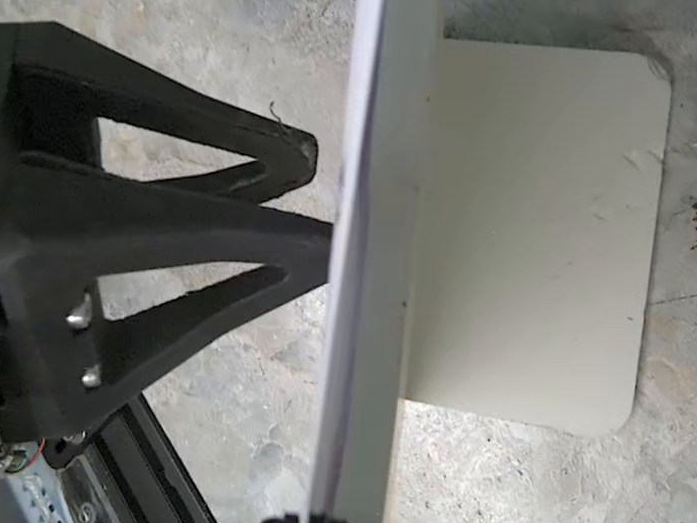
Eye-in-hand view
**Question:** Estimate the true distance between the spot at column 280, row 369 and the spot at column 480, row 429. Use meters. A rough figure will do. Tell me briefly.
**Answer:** About 0.10 metres apart.

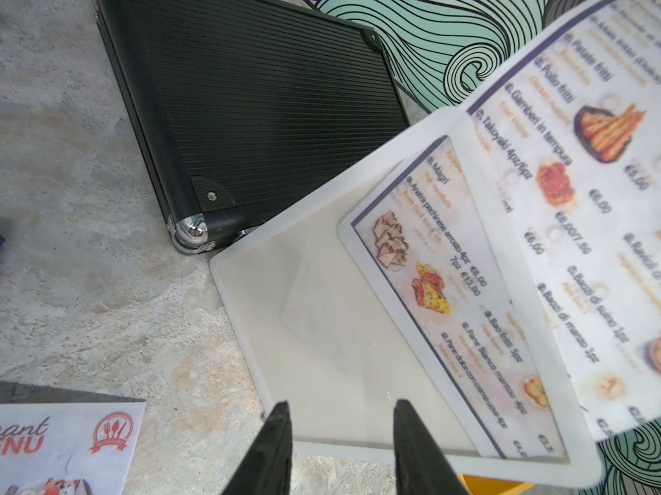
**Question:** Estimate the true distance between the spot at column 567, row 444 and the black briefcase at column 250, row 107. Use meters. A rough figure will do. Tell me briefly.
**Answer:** About 0.29 metres apart.

